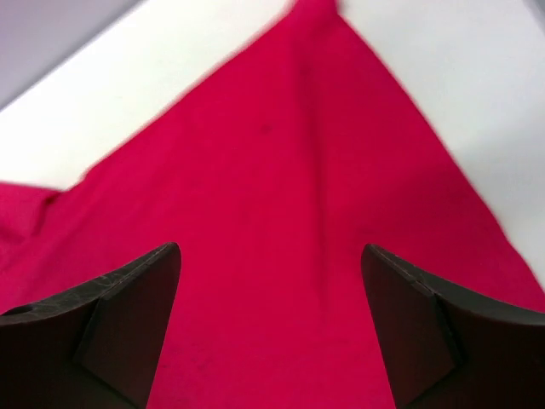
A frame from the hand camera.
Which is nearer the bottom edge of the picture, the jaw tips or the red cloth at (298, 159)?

The jaw tips are closer to the bottom edge than the red cloth at (298, 159).

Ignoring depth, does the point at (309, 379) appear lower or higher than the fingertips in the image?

The point at (309, 379) is lower in the image.

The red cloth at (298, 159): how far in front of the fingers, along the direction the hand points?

Approx. 19.0 cm.

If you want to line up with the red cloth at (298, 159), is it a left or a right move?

Right, no doubt.

